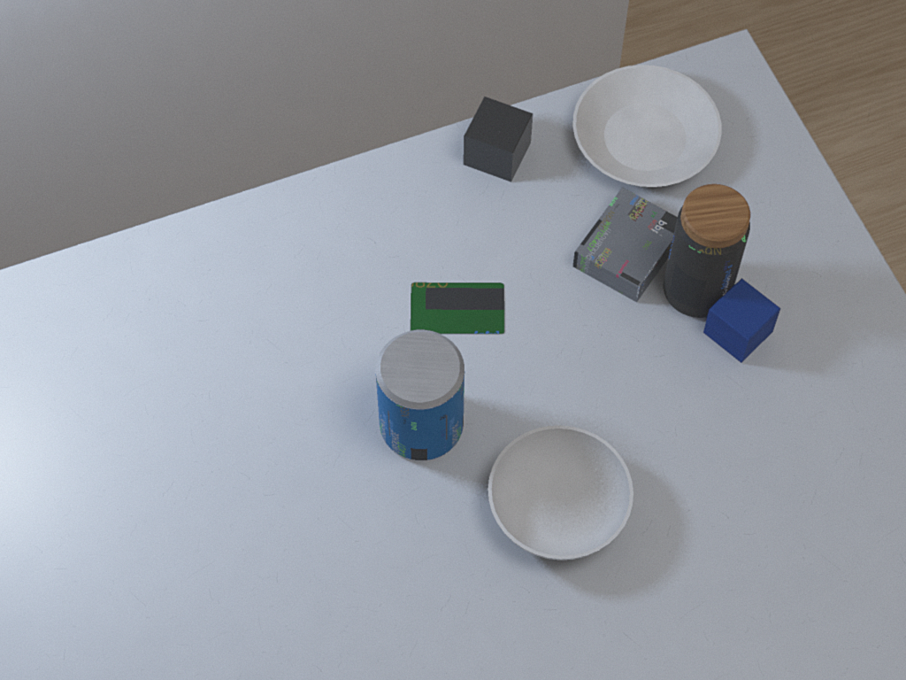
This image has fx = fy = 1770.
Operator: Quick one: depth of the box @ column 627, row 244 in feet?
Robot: around 5 feet
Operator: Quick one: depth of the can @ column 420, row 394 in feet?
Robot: around 5 feet
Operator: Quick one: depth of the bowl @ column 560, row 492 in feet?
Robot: around 5 feet
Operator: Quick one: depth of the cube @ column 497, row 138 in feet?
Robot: around 5 feet
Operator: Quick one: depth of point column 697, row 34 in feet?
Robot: around 9 feet
